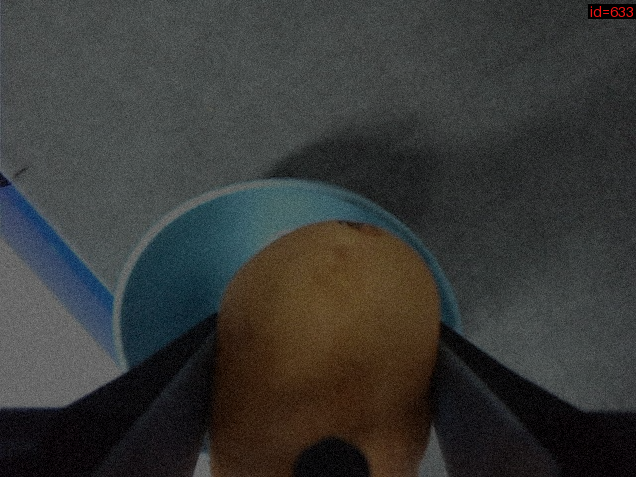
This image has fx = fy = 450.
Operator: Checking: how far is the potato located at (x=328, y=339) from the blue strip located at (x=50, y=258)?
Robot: 18.5 centimetres
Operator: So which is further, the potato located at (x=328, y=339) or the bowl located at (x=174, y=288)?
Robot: the bowl
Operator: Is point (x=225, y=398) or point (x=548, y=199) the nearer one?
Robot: point (x=225, y=398)
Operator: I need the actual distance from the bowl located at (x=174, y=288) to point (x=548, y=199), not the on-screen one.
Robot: 15.5 centimetres
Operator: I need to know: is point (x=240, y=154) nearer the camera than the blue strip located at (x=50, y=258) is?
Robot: yes
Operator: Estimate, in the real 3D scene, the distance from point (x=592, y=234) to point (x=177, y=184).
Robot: 17.8 centimetres
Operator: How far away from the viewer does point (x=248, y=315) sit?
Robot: 9.3 centimetres
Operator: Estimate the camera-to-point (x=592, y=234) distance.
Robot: 19.0 centimetres
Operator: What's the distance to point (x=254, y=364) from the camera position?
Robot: 8.7 centimetres
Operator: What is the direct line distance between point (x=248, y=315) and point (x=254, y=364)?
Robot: 1.0 centimetres
